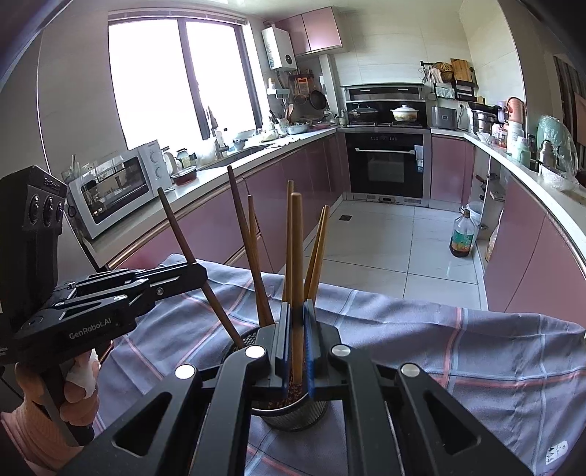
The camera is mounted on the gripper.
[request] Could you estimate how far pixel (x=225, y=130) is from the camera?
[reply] around 1471 millimeters
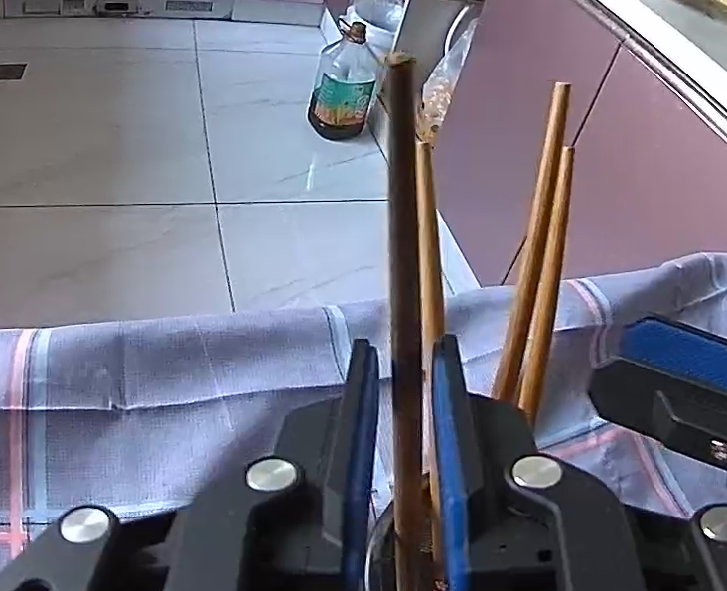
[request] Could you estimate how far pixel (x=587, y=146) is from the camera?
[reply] around 932 millimeters
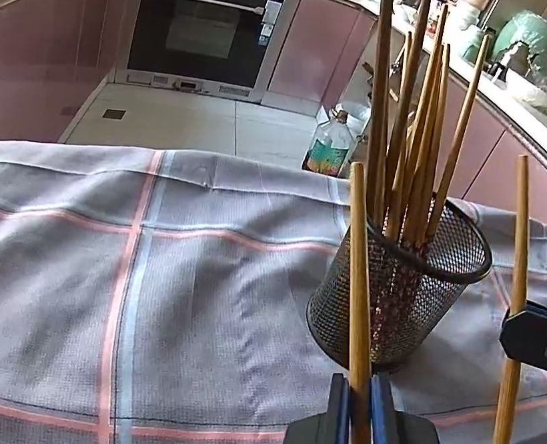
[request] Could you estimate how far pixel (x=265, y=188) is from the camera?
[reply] around 379 millimeters
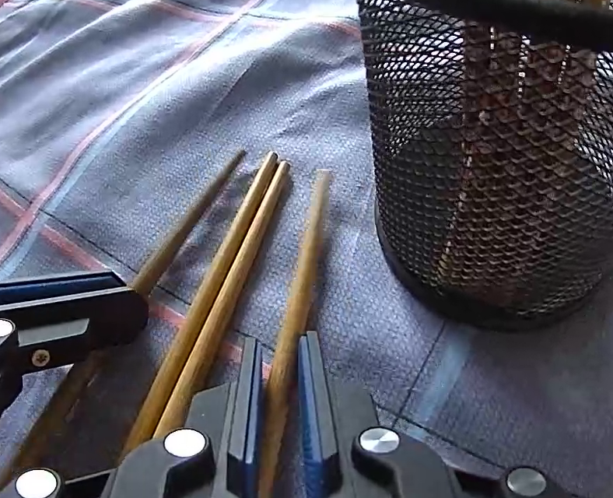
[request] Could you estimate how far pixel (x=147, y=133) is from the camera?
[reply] around 192 millimeters
